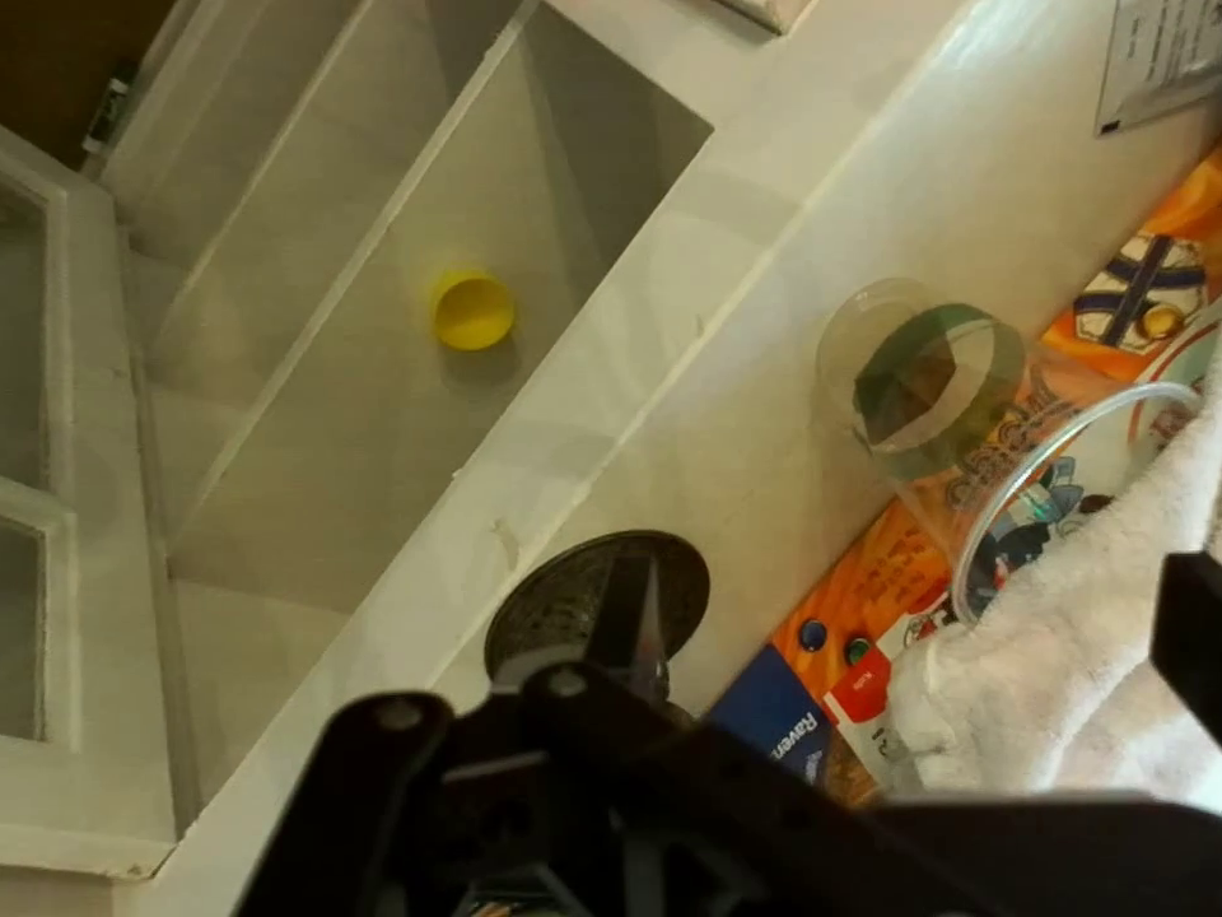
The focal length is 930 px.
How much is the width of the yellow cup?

Roughly 6 cm.

